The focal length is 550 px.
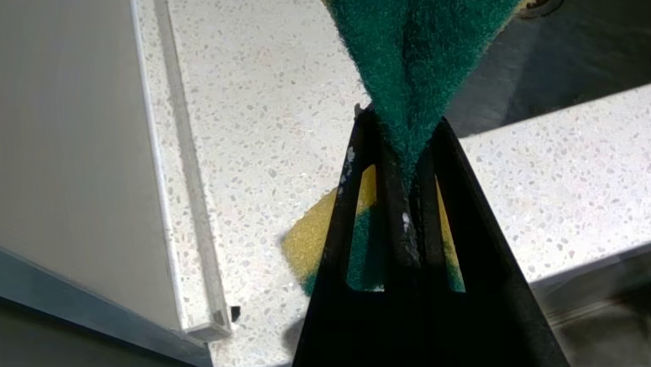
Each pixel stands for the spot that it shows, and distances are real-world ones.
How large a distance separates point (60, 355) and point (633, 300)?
1068mm

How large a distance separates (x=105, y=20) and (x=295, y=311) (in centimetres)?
20.7

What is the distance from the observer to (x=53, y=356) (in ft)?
0.726

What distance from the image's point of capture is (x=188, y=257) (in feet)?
1.040

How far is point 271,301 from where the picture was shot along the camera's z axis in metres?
0.323

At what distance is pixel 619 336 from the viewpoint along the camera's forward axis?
1.001 meters

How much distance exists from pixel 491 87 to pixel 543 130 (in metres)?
0.291

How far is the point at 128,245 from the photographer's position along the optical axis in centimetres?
25.8

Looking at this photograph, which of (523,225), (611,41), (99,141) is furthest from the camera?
(611,41)

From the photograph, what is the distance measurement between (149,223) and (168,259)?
2.7cm

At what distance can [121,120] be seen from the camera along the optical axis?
0.304 meters

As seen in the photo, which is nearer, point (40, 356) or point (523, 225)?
point (40, 356)

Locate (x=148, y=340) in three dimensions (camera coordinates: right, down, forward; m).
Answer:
(-0.086, 0.076, 0.275)

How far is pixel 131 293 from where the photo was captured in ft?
0.802

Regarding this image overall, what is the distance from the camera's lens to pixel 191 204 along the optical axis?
1.095ft

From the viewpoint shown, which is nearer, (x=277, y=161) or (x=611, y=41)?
(x=277, y=161)

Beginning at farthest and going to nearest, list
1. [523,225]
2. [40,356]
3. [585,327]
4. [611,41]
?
[585,327] → [611,41] → [523,225] → [40,356]

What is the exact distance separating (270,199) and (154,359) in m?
0.111

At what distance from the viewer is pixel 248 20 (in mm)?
408

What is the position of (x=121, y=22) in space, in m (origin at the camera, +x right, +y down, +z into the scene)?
(-0.136, -0.108, 0.362)

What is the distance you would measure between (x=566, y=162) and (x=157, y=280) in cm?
25.3

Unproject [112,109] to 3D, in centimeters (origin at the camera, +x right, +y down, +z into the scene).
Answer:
(-11.5, -4.1, 29.8)

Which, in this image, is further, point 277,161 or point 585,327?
point 585,327
